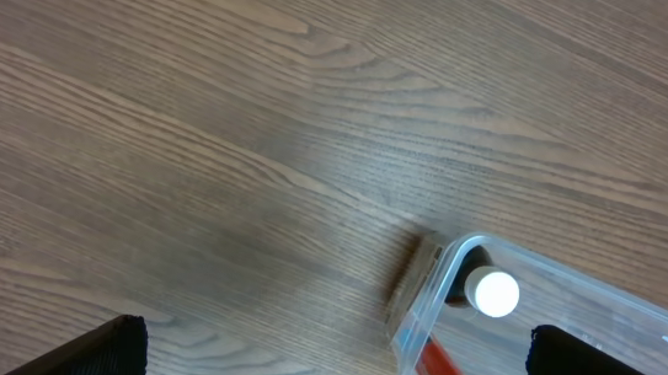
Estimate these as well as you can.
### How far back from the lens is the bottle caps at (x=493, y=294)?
~10.0 in

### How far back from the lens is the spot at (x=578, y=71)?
~14.9 in

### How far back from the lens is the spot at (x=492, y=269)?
~10.2 in

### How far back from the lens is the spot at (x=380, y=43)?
~14.2 in

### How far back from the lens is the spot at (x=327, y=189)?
~14.1 in

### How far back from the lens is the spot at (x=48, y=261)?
~13.3 in

